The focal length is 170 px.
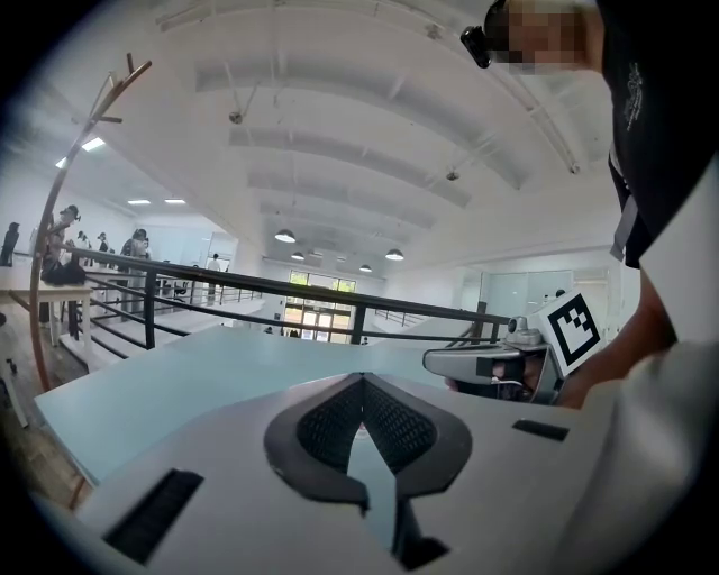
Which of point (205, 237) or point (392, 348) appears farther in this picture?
point (205, 237)

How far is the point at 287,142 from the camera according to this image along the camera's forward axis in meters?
2.634

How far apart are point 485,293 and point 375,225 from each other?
401.4 cm

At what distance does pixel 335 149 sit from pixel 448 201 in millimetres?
2889

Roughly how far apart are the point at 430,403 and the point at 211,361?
60.1 cm

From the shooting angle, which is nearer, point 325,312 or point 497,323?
point 497,323

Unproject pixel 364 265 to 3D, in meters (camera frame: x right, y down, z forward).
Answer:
(0.195, -0.911, 6.626)

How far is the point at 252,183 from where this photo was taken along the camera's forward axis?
3.743m

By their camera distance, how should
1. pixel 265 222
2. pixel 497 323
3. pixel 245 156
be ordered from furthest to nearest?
pixel 265 222 → pixel 245 156 → pixel 497 323

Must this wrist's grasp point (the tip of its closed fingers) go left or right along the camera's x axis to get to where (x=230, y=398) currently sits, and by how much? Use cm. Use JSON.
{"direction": "left", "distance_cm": 29.0}

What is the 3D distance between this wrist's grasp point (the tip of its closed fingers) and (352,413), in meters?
0.033

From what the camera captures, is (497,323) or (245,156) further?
(245,156)

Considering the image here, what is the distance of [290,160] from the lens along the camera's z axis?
10.259 ft

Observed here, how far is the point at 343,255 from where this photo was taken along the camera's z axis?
6671 millimetres

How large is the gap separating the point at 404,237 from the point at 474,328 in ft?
11.974

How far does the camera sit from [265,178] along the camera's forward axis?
11.871ft

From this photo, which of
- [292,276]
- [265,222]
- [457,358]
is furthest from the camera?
[292,276]

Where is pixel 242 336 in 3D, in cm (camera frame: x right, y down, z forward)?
(-52.7, 21.4, 66.1)

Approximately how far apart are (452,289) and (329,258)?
4.495 metres

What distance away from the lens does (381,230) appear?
5395 millimetres

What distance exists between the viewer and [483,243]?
3.250 meters

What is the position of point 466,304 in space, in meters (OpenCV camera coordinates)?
(3.228, 0.489, 4.620)

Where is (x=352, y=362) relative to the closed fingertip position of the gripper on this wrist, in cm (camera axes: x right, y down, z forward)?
(-3.8, 24.4, 54.4)

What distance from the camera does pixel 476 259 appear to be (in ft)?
11.104

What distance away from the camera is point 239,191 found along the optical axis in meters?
3.515

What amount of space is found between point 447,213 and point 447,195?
0.737 meters

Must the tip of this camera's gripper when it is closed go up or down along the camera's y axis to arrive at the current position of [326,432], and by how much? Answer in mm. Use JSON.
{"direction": "down", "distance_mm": 20}
